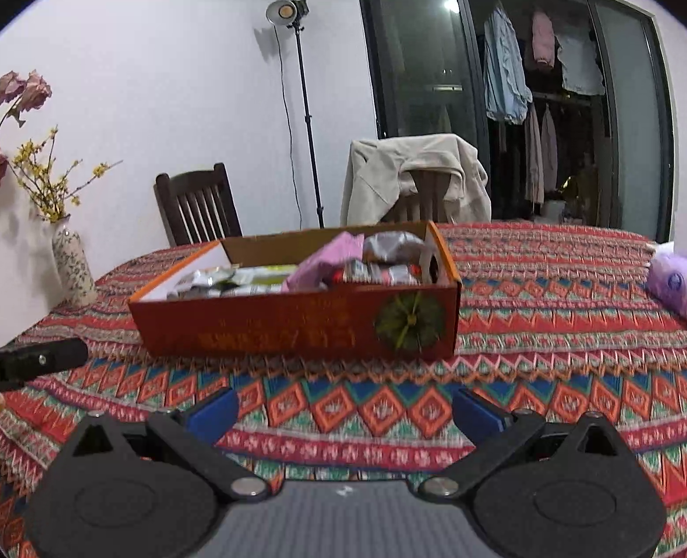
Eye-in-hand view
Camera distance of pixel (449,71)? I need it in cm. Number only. 176.3
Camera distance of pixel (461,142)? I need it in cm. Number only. 110.9
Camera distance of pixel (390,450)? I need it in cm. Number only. 18.5
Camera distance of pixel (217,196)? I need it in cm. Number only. 122.9
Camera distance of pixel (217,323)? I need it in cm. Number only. 28.4
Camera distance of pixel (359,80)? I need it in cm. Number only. 174.0
